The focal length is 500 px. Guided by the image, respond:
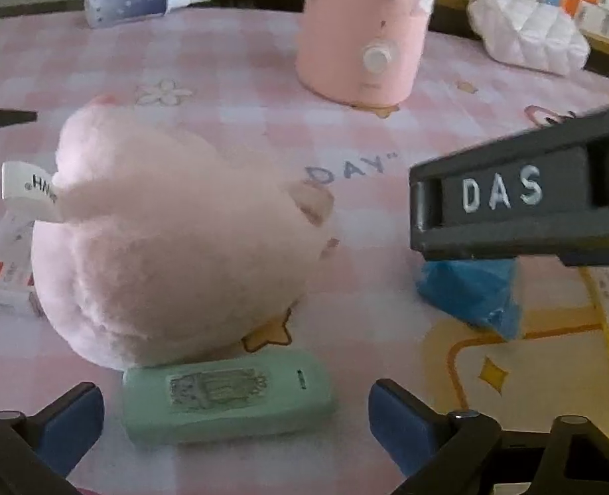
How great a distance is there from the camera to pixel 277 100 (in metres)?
0.313

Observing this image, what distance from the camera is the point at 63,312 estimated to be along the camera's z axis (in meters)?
0.132

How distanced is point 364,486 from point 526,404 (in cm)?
7.9

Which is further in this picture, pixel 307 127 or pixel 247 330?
pixel 307 127

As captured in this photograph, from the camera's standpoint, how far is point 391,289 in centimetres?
21.2

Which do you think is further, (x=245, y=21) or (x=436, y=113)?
(x=245, y=21)

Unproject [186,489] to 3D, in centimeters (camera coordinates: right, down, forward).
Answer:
(-3.5, 7.6, 13.9)

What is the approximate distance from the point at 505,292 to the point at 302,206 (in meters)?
0.096

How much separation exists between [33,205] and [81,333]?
0.045 m

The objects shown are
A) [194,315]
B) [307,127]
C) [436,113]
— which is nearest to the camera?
[194,315]

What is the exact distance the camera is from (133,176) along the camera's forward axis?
0.126m

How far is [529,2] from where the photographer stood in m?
0.448

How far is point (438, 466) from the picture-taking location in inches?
3.06

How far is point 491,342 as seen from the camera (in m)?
0.200

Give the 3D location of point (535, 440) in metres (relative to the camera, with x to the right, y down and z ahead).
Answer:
(0.048, 0.038, 0.087)

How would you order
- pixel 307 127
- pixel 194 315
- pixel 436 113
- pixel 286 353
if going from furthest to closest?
pixel 436 113 > pixel 307 127 > pixel 286 353 > pixel 194 315

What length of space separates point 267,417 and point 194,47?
30.9 centimetres

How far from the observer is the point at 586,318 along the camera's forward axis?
220 mm

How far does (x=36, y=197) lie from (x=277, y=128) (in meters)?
0.196

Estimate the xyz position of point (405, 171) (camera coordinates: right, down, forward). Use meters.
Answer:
(0.058, -0.043, 0.277)

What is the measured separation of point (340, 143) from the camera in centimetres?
28.7

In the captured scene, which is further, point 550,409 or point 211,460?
point 550,409

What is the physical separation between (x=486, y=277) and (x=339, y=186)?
94mm
